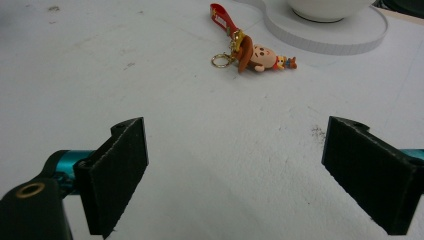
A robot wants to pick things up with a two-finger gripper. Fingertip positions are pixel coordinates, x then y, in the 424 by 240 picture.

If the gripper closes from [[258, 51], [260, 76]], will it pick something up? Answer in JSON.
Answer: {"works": true}

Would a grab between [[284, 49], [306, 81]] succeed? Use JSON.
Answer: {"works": false, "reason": "slips"}

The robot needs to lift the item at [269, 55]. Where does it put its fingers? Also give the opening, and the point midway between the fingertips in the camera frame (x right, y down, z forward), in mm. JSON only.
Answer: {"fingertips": [[226, 46], [280, 71]], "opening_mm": 76, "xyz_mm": [47, -71, 251]}

